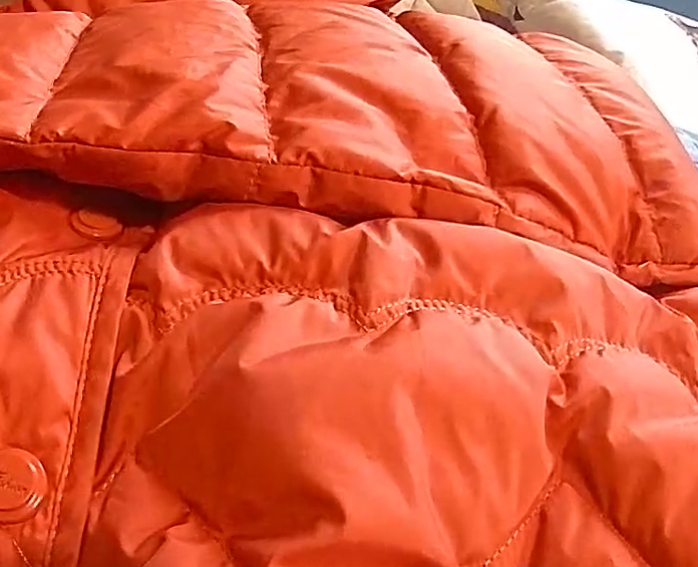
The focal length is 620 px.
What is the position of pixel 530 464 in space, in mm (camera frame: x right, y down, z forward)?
(38, 36, 122)

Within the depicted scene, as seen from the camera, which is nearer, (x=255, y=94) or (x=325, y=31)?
(x=255, y=94)

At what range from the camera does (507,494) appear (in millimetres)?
116

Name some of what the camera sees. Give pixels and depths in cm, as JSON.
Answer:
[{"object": "white pillow", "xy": [664, 64], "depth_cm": 69.4}]

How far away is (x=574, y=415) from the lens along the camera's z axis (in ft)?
0.438

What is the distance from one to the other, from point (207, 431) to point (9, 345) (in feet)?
0.175

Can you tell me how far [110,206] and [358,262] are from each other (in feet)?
0.260

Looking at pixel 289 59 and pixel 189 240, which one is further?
pixel 289 59

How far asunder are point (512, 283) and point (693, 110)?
0.682 meters

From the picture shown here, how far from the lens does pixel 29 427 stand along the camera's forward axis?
115mm

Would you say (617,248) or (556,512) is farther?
(617,248)

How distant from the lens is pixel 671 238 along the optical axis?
20.9 cm

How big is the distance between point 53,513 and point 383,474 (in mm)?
64

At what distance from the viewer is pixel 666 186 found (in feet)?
0.730

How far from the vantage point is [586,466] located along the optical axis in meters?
0.125

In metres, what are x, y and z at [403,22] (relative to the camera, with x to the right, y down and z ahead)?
(0.029, -0.128, 0.286)

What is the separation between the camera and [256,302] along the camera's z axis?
14.4cm

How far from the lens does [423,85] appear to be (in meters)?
0.218
